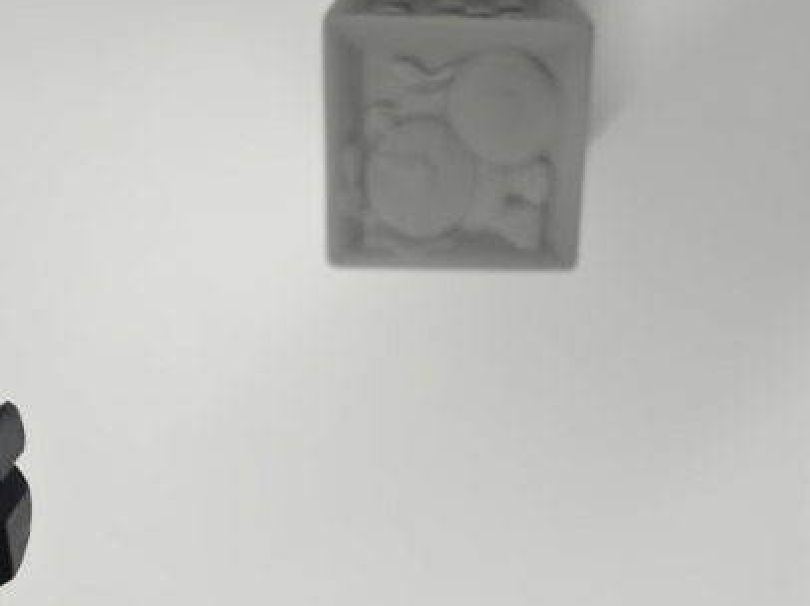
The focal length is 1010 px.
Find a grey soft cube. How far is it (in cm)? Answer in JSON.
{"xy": [455, 80], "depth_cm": 20.6}
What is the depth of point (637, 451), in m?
0.287
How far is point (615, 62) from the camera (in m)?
0.252
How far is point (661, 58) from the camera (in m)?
0.252
